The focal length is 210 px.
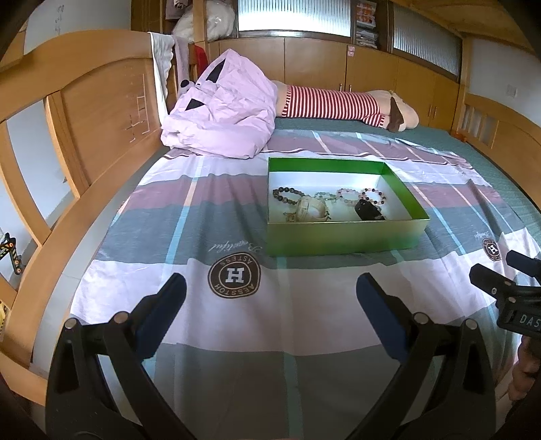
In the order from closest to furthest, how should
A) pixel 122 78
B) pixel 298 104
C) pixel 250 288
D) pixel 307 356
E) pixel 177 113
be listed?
pixel 307 356 < pixel 250 288 < pixel 122 78 < pixel 177 113 < pixel 298 104

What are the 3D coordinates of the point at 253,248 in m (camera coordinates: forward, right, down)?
(0.329, -0.027, 0.052)

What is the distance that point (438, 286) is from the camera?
0.25 metres

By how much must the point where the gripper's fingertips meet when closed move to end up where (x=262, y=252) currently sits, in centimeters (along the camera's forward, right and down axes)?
(19.4, -1.2, 2.3)

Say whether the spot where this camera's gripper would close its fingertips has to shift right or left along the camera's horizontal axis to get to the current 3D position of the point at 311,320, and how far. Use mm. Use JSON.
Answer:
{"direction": "right", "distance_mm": 52}

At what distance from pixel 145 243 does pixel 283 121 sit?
31.07 inches

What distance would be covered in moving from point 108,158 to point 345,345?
1.962 feet

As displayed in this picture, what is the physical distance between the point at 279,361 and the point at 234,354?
54mm

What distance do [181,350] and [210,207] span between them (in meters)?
0.28

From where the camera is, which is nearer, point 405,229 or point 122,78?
point 405,229

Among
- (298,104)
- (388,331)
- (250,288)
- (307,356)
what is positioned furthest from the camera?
(298,104)

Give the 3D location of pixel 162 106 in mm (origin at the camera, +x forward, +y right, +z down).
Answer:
(580, -374, -377)

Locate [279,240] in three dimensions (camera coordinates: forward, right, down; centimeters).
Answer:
(29.5, 1.2, 3.5)

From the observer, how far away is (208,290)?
10.63 inches

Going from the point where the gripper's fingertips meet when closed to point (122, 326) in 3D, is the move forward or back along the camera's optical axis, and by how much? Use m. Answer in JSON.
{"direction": "back", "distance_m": 0.075}

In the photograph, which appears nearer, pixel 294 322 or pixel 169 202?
pixel 294 322

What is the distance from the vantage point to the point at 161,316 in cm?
7.4

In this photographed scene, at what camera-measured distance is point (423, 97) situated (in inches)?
39.94

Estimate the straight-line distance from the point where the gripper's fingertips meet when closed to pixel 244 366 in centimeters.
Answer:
15.3

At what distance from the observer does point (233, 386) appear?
0.17m

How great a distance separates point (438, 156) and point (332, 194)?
0.70 m

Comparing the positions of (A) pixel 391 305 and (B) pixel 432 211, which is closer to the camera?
(A) pixel 391 305

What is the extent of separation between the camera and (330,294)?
265 mm

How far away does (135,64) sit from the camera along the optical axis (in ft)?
1.31

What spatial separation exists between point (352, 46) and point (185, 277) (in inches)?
54.98

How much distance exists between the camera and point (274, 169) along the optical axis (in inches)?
17.29

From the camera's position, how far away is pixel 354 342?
0.685 feet
